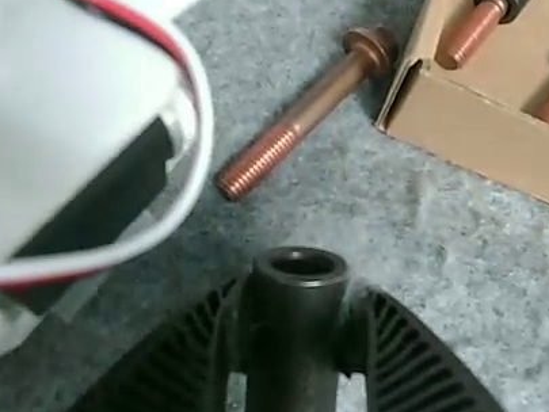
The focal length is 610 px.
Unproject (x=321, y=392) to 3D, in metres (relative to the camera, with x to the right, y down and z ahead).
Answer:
(0.009, 0.036, 0.118)

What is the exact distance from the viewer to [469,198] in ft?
0.628

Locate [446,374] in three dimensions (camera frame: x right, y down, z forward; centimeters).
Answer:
(2.7, 2.6, 9.5)

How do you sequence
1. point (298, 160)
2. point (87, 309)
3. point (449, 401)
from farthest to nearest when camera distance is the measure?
point (298, 160) → point (87, 309) → point (449, 401)

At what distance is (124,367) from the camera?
9.7 cm

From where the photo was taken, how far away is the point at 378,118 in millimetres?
192

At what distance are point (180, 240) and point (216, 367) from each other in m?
0.081

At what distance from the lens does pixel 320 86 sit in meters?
0.193

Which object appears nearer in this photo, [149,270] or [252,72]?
[149,270]

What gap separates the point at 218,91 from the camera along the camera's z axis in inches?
7.69

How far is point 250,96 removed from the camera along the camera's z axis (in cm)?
19.6

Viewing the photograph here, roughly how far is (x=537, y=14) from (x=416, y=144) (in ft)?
0.272

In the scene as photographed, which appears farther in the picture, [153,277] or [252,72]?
[252,72]

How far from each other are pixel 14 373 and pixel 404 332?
0.336 ft

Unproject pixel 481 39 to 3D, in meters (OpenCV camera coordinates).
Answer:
(0.074, -0.059, 0.210)

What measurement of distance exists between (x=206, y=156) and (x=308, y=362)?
0.086 meters

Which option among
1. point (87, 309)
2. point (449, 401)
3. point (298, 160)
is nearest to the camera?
point (449, 401)

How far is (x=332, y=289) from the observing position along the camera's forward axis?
4.45 inches

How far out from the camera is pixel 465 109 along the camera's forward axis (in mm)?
168

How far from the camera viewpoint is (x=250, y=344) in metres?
0.117

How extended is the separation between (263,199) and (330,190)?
0.021m

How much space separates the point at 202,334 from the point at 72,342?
0.072 metres

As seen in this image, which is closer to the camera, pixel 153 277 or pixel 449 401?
pixel 449 401
